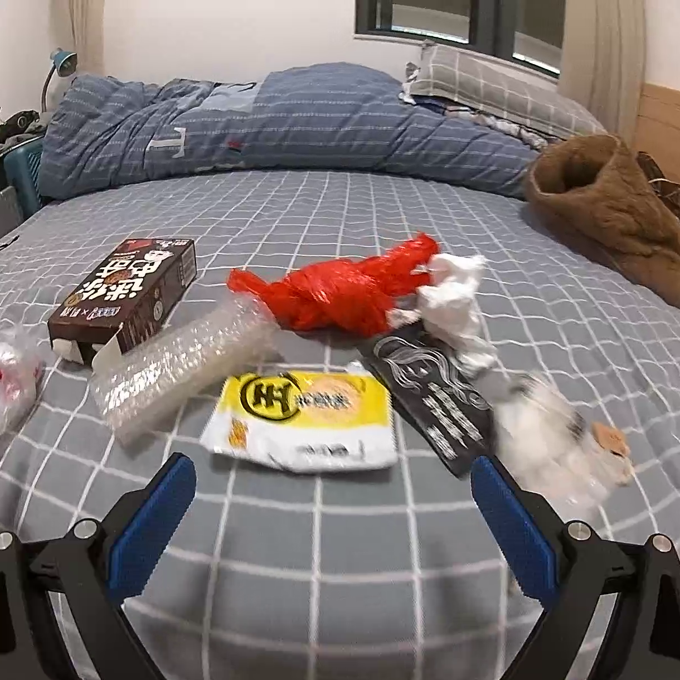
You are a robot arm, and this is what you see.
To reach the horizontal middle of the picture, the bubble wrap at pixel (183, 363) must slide right.
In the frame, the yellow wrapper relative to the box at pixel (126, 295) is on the right.
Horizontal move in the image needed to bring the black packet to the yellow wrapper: left.
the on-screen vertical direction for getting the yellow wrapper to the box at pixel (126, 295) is up
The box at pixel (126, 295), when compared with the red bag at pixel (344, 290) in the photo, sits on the left.
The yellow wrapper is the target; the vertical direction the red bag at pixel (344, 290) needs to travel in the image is down.
